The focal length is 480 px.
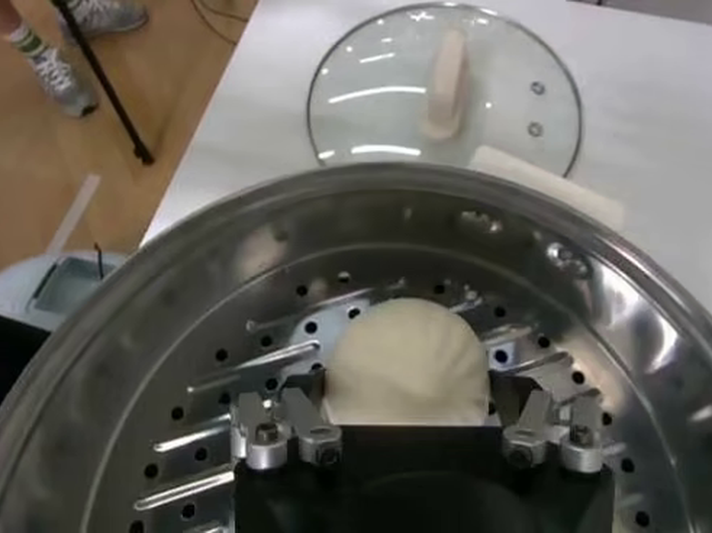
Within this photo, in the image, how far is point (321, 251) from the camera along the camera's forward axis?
268mm

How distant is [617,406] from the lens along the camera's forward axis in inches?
8.95

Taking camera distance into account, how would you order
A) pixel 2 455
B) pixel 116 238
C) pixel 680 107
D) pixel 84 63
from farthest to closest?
pixel 84 63
pixel 116 238
pixel 680 107
pixel 2 455

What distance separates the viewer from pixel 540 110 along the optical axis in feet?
1.583

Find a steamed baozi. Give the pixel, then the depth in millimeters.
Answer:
[405,362], 236 millimeters

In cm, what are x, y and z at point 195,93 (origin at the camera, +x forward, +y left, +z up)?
(155.2, 50.6, 54.6)

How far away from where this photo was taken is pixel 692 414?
0.621 ft

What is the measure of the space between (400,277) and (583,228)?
0.099 metres

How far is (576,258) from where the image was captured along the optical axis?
21.3cm

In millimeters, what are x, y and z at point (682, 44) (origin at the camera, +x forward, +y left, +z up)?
(514, -365, 249)

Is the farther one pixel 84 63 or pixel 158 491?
pixel 84 63

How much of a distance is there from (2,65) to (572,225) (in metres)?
2.027

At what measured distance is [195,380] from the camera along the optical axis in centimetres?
25.3

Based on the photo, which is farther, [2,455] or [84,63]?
[84,63]

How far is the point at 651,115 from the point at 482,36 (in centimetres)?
19.9

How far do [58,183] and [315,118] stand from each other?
126.0 cm

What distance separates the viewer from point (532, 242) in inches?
8.80

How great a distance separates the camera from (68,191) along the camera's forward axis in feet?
4.721
